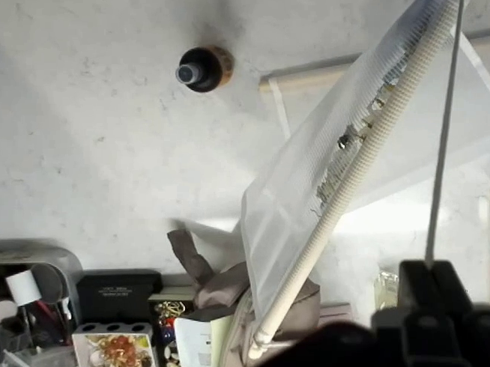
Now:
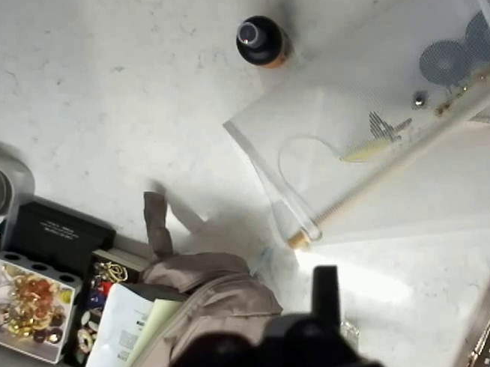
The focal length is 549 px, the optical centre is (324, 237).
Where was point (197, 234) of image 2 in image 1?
[226, 248]
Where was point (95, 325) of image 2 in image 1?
[176, 355]
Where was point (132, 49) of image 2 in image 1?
[104, 118]
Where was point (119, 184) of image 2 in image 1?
[145, 234]
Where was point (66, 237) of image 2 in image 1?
[122, 294]
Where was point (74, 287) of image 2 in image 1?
[147, 333]
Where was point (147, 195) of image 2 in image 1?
[171, 234]
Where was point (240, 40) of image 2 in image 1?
[183, 81]
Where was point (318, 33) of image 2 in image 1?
[250, 35]
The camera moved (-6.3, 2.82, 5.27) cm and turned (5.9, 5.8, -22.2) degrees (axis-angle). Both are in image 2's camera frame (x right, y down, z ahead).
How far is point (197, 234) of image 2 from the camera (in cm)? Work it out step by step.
In image 1: (226, 248)
Lens distortion: small
Corrected for the turn = (226, 248) rotated by (-5.9, -5.8, 22.2) degrees = (160, 255)
Disparity in x = 160 − 197 = -37 px
Pixels from centre = 160 − 324 = -164 px
Depth = (focal length × move right − pixels from centre × move ahead) ÷ disparity = (549 × (-6.3) − (-164) × 5.27) ÷ (-37) = (-3458.7 − (-864.28)) ÷ (-37) = -2594.42 ÷ (-37) = 70.1 cm
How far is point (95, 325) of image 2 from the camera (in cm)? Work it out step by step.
In image 1: (176, 355)
Lens distortion: small
Corrected for the turn = (176, 355) rotated by (-5.9, -5.8, 22.2) degrees = (64, 339)
Disparity in x = 64 − 95 = -31 px
Pixels from centre = 64 − 324 = -260 px
Depth = (focal length × move right − pixels from centre × move ahead) ÷ disparity = (549 × (-6.3) − (-260) × 5.27) ÷ (-31) = (-3458.7 − (-1370.2)) ÷ (-31) = -2088.5 ÷ (-31) = 67.4 cm
